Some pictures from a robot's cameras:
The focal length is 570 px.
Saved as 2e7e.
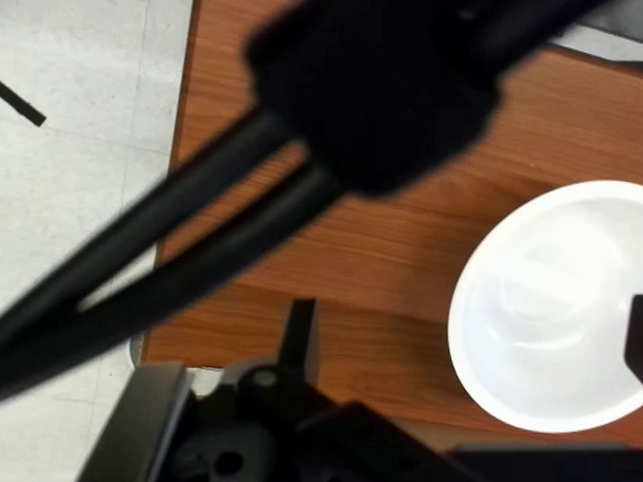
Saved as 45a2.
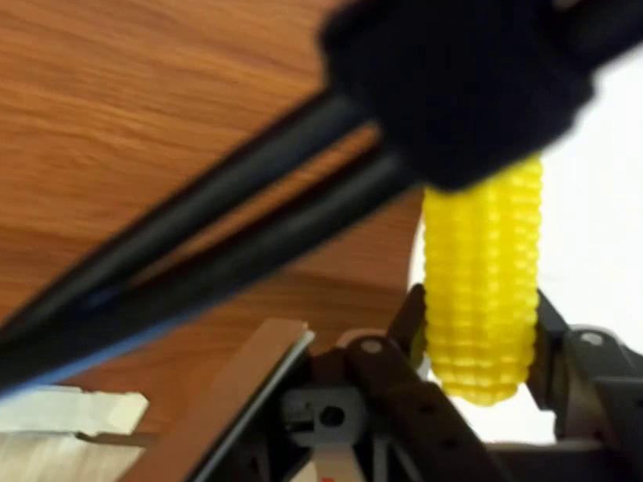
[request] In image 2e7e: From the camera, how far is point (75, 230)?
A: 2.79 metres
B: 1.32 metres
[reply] B
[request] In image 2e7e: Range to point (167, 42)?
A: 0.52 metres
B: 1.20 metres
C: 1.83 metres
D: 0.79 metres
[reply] B
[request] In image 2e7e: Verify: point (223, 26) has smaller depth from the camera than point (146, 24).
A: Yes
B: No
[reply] A
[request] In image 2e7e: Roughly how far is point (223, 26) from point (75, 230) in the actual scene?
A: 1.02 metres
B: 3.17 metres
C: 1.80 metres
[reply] A
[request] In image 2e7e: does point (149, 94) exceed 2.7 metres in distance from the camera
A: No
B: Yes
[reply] A
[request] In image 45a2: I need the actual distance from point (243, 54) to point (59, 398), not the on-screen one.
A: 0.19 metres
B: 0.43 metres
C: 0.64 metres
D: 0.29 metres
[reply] A
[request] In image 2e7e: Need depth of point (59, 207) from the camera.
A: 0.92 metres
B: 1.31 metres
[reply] B
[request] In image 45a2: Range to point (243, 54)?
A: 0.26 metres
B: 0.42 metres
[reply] A
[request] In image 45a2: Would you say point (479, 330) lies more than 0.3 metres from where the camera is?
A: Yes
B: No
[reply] B
